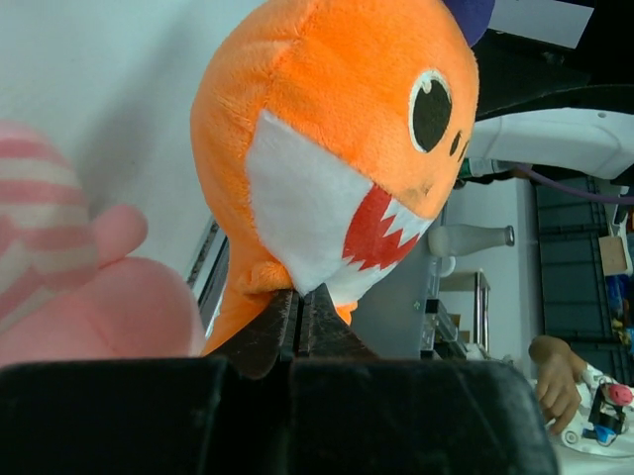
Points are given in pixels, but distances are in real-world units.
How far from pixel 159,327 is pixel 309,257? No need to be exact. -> 0.12 meters
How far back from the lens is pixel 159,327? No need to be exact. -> 0.20 meters
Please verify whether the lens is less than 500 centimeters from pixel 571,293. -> yes
